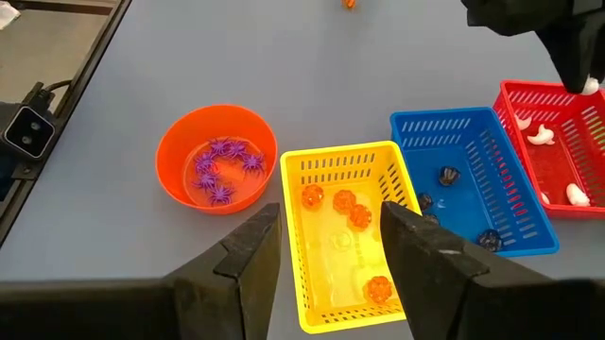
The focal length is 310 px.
**Distance of the spot at <448, 73> from camera < 25 inches?**
Yes

**Let me know the depth of the spot at <401, 271>. No need to be exact.**
4 inches

**Please tell me the depth of the spot at <575, 222> as seen from the camera. No need to be exact.**
13 inches

**So how far away from us is the spot at <142, 211> in this picture? No need to be exact.**
12 inches

**Depth of the spot at <364, 220> from the viewer? No need to be exact.**
12 inches

